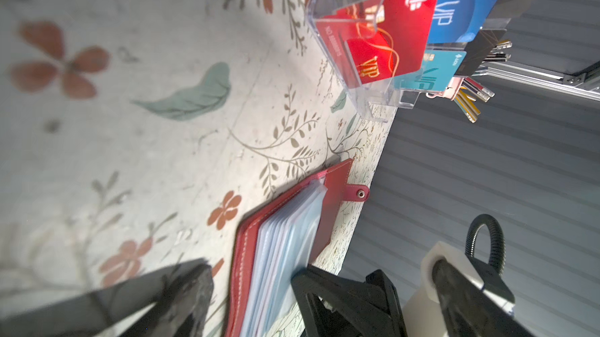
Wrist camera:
Question: How far must the end effector move forward until its tips are level with the red card holder near (245, 249), in mm?
Answer: 18 mm

Question: how much do we shift the wrist sideways to center the fingers on the red card holder near (245, 249)
Report lengths in mm.
Answer: left 37 mm

